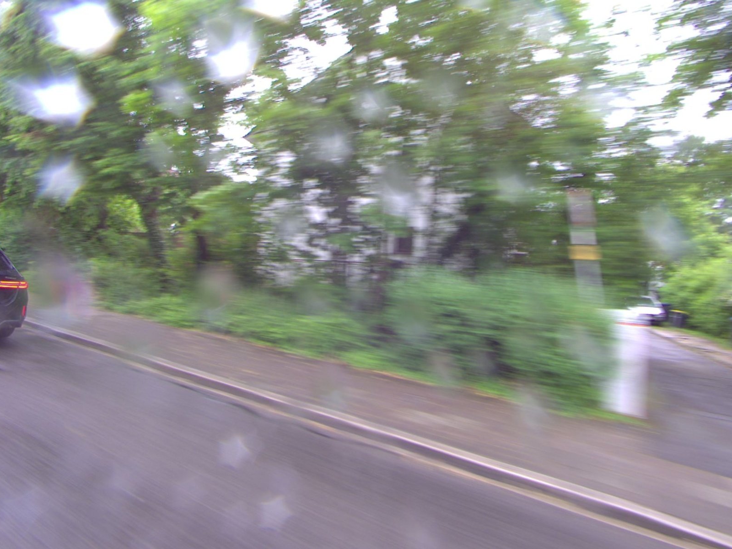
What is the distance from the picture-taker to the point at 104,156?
1084 centimetres

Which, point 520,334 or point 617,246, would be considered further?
point 617,246

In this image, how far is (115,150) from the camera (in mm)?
9201

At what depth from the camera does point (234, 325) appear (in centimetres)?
917

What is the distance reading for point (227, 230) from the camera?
357 inches

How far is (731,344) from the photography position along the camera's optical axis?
55.5 ft

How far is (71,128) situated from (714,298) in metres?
22.9

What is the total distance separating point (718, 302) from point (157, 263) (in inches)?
840

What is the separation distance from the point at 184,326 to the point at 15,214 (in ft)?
31.5

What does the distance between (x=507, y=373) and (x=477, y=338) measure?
122 cm

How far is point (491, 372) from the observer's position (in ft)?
24.2

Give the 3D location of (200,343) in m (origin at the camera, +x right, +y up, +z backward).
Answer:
(-3.11, -1.25, -8.45)

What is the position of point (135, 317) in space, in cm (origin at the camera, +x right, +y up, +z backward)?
(-540, -98, -1055)

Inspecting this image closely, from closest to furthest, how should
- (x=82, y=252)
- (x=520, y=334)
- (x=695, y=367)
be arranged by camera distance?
1. (x=520, y=334)
2. (x=695, y=367)
3. (x=82, y=252)

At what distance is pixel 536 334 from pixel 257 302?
5.45 metres

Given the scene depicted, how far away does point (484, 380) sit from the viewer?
7.05 meters

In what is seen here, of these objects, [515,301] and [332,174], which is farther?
[332,174]

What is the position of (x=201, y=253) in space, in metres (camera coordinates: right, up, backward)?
(-4.83, 0.58, -13.24)

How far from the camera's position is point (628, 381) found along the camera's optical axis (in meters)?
6.49

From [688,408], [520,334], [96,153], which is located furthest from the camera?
[96,153]

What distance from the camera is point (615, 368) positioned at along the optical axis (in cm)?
652

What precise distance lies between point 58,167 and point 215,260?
176 inches
